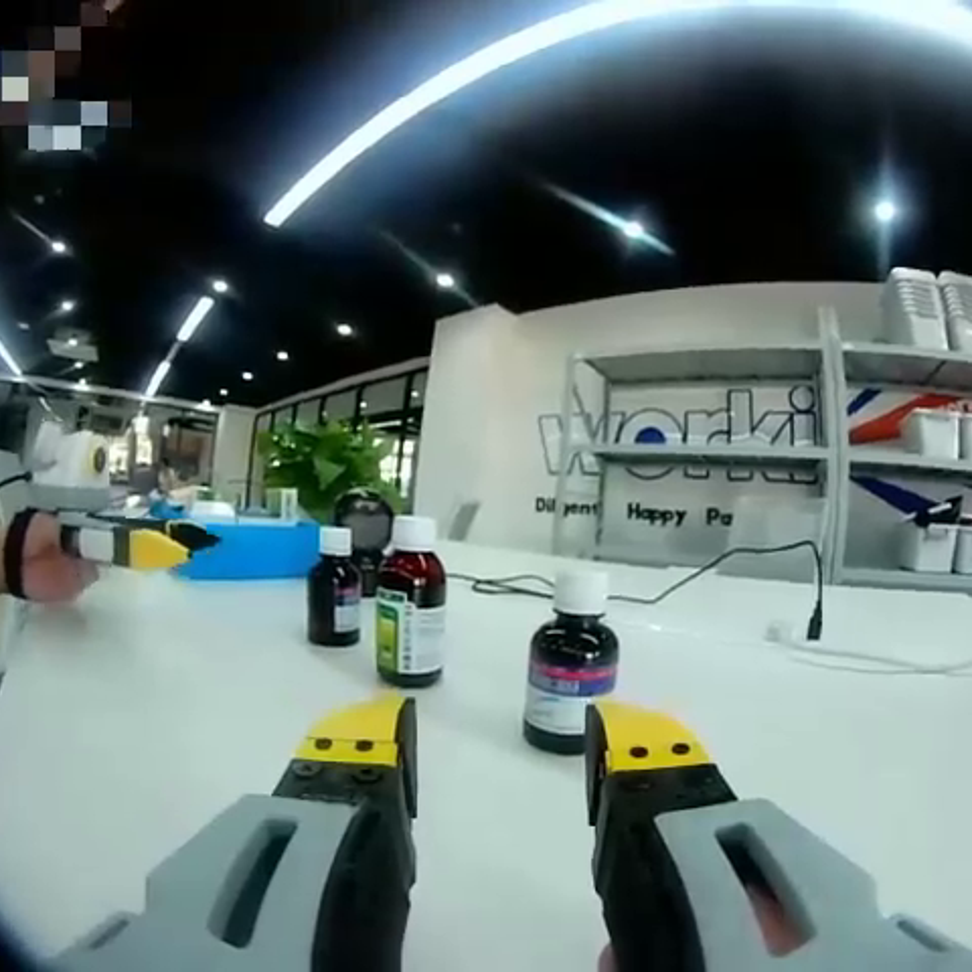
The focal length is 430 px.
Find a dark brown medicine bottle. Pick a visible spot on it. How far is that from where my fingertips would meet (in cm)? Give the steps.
Where the fingertips would meet: at (551, 674), depth ≈ 12.8 cm
Dark brown medicine bottle: at (410, 582), depth ≈ 26.6 cm
Ahead = object depth − fingertip depth = 26.6 − 12.8 = 13.8 cm
Right of the fingertips ≈ -7.9 cm
Down from the fingertips ≈ -0.2 cm
Straight-line distance = √(ahead² + right² + down²) = √(13.8² + (-7.9)² + (-0.2)²) = 15.9 cm
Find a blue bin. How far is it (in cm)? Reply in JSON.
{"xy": [258, 547], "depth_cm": 51.1}
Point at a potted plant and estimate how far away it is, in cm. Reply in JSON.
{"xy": [325, 460], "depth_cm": 82.5}
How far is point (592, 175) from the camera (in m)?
1.913
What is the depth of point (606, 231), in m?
2.402
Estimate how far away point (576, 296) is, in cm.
313.6
